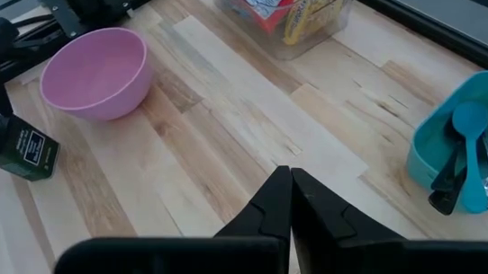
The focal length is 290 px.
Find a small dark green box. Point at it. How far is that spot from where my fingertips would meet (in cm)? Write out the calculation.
Where the fingertips would meet: pixel (292, 180), depth: about 10.9 cm
Small dark green box: pixel (16, 147), depth: about 35.4 cm
Forward = object depth - fingertip depth = 35.4 - 10.9 = 24.5 cm
Right of the fingertips: about -31.4 cm
Down from the fingertips: about 0.3 cm
Straight-line distance = sqrt(forward^2 + right^2 + down^2) = sqrt(24.5^2 + (-31.4)^2 + 0.3^2) = 39.8 cm
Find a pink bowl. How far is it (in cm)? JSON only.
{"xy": [96, 75], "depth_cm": 45.3}
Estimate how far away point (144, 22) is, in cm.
55.3
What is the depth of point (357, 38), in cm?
46.4
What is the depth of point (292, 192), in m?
0.08
